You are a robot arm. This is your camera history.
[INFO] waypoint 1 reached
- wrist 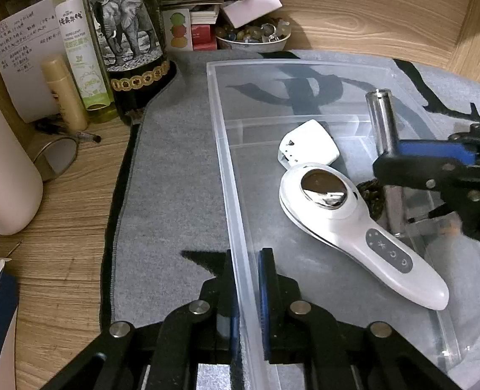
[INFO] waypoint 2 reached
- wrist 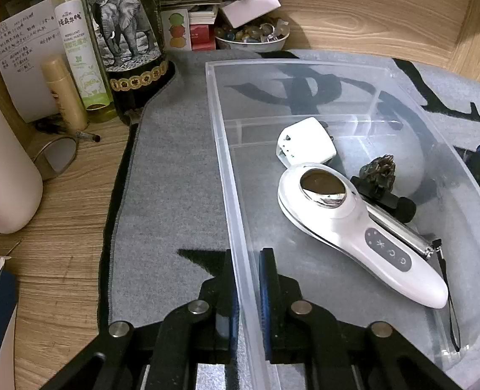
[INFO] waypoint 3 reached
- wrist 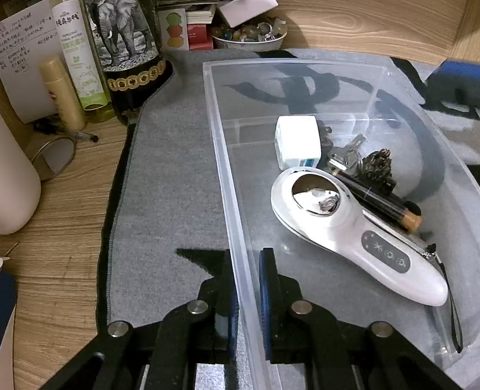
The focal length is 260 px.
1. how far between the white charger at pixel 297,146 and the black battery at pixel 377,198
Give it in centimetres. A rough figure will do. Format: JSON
{"answer_cm": 7}
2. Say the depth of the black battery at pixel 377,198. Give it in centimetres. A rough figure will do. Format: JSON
{"answer_cm": 16}
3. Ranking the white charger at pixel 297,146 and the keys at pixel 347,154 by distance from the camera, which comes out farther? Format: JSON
{"answer": "keys"}
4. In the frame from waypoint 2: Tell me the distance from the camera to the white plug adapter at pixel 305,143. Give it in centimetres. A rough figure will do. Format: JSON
{"answer_cm": 19}
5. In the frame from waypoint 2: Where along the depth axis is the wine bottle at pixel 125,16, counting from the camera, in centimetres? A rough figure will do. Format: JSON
{"answer_cm": 16}
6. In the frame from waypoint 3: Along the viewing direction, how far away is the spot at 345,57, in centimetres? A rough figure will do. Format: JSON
{"answer_cm": 34}
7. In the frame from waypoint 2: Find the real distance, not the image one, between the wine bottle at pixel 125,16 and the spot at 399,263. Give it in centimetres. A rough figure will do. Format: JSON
{"answer_cm": 28}
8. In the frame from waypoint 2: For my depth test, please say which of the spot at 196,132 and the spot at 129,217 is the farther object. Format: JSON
{"answer": "spot at 196,132"}
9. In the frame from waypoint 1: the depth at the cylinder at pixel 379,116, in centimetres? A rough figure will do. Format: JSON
{"answer_cm": 12}
